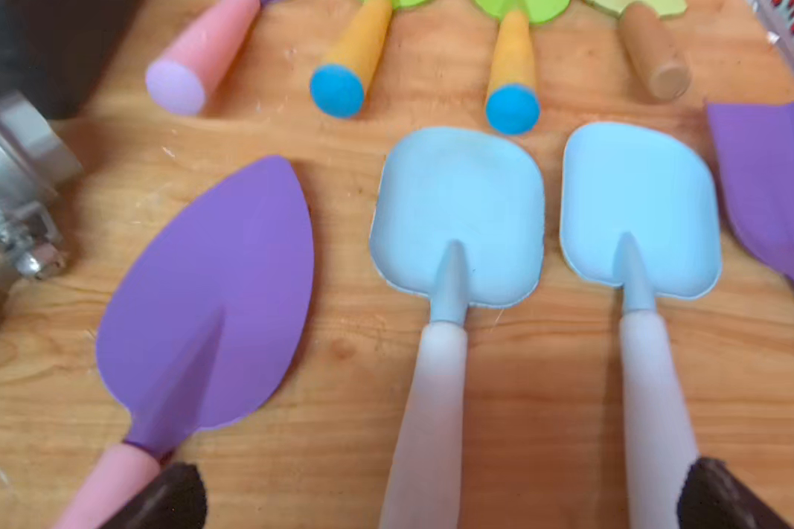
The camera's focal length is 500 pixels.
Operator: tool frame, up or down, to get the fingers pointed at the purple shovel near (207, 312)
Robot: Down
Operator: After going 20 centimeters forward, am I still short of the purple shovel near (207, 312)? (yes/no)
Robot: No
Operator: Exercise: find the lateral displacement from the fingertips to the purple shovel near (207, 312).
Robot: 9.1 centimeters left
